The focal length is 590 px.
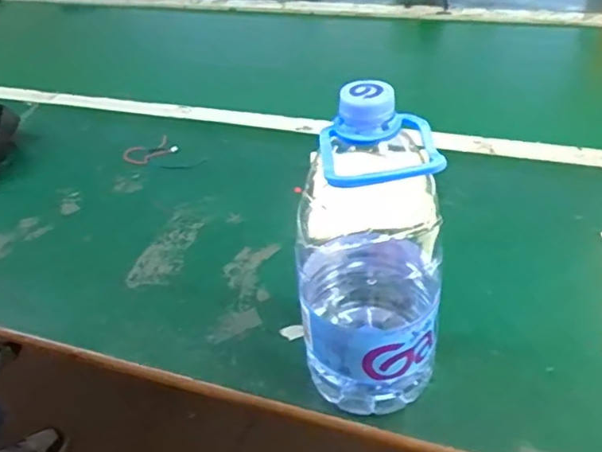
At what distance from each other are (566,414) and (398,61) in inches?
38.28

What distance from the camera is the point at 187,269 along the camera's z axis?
618 mm

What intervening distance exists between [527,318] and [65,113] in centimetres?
72.1

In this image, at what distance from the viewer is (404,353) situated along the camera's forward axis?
0.415 meters

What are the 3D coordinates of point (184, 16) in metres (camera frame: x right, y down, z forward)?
(-0.256, -0.462, 1.310)

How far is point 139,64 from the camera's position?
1.563 metres

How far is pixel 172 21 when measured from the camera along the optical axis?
53.17 inches

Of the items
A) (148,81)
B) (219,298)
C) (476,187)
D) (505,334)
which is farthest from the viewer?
(148,81)

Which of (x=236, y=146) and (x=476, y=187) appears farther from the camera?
(x=236, y=146)

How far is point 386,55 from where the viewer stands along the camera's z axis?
1287mm

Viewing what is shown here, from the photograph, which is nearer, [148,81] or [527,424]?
[527,424]

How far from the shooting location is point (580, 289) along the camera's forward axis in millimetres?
546

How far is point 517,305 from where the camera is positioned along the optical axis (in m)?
0.539

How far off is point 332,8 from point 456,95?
32.6cm

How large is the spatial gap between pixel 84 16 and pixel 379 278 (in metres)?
1.197

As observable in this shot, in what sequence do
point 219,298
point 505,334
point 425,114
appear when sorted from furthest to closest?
point 425,114 > point 219,298 > point 505,334

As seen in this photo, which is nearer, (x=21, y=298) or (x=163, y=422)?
(x=21, y=298)

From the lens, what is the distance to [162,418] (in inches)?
52.69

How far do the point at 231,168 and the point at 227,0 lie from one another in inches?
27.18

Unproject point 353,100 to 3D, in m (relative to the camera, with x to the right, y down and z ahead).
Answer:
(0.030, -0.072, 0.342)

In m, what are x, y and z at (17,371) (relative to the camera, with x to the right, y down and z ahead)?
(-0.632, 0.324, 1.329)

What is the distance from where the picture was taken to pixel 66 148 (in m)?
0.806

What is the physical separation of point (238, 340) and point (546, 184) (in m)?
0.401
